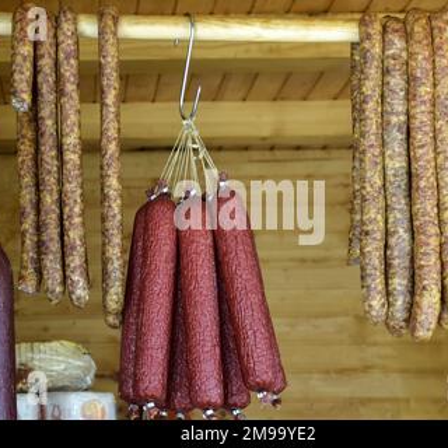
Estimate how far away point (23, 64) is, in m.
3.498
